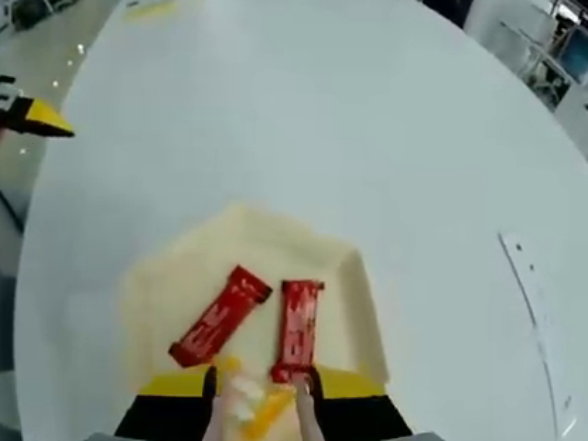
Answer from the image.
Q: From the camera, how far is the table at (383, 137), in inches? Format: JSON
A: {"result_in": 15}
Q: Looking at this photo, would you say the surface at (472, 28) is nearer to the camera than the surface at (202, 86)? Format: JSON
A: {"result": false}
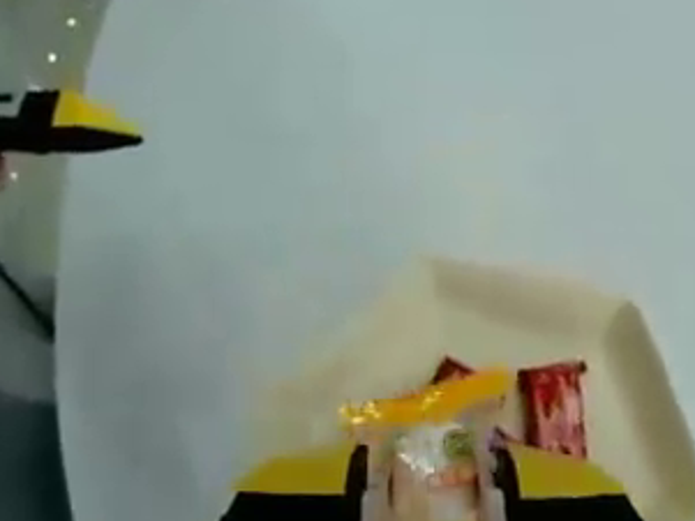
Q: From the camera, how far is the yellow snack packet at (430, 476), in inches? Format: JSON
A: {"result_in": 5}
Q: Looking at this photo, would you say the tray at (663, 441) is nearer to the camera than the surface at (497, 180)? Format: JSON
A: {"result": true}
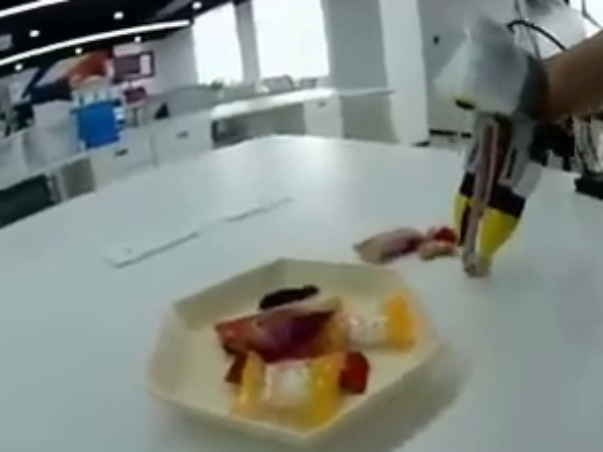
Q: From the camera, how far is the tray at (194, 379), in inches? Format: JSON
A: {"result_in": 11}
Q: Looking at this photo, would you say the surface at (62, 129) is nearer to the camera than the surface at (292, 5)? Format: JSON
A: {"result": true}
